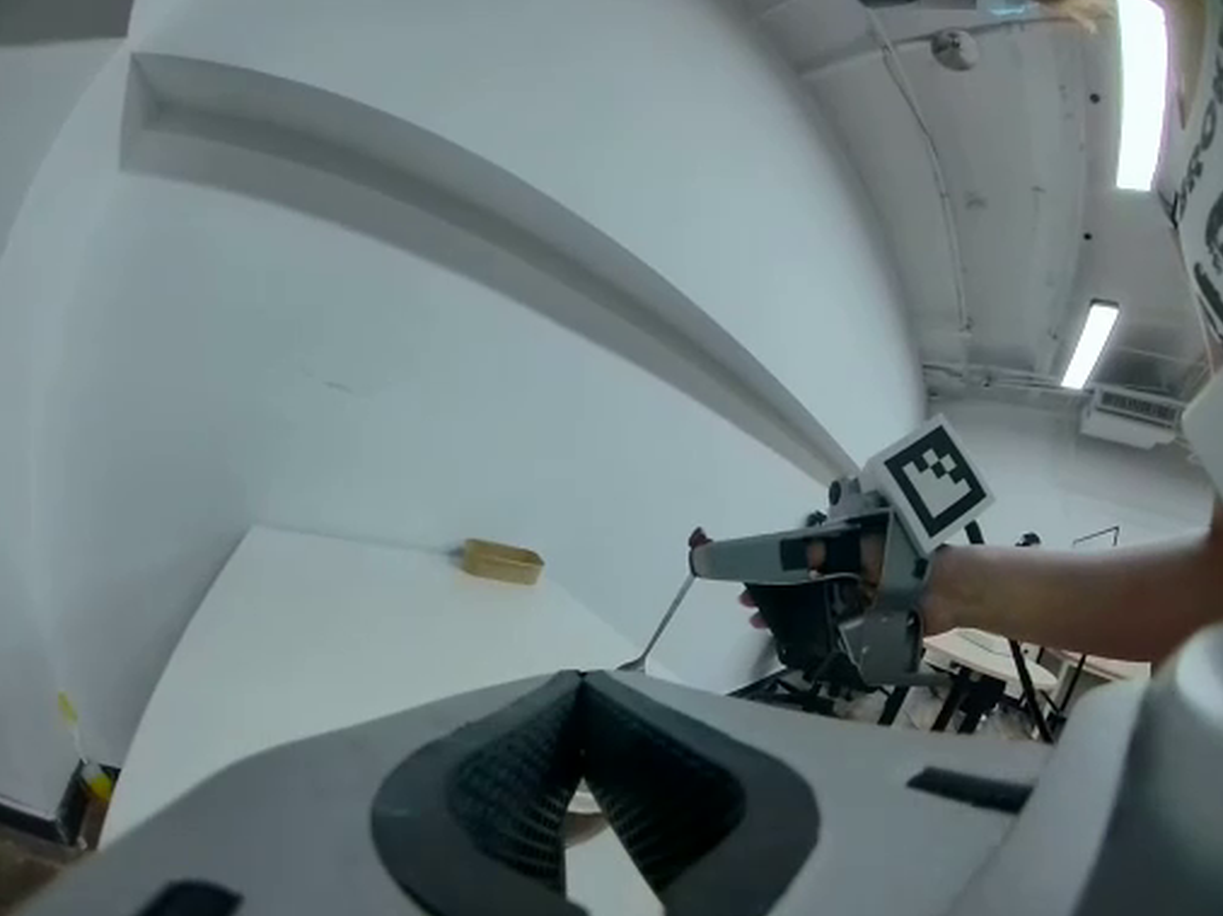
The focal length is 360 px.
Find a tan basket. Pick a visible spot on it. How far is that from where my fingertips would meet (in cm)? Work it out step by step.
Where the fingertips would meet: pixel (603, 662), depth ≈ 11.0 cm
Tan basket: pixel (487, 559), depth ≈ 71.1 cm
Forward = object depth − fingertip depth = 71.1 − 11.0 = 60.1 cm
Right of the fingertips ≈ -19.0 cm
Down from the fingertips ≈ 7.6 cm
Distance = √(forward² + right² + down²) = √(60.1² + (-19.0)² + 7.6²) = 63.5 cm
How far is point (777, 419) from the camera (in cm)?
148.7
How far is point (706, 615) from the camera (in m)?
1.48
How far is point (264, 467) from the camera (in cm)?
55.4
